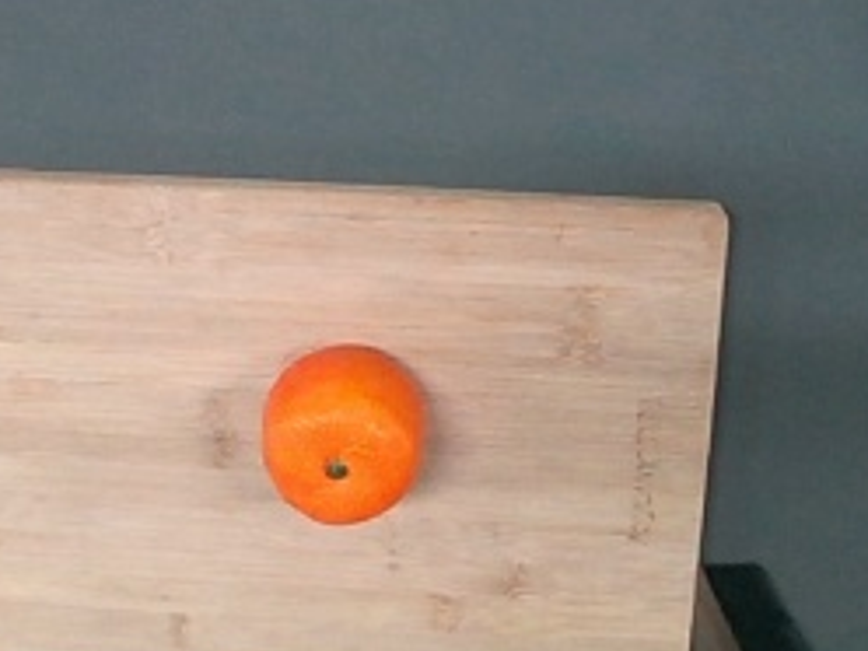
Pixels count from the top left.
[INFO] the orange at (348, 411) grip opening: 6.5cm
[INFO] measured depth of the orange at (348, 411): 54.0cm
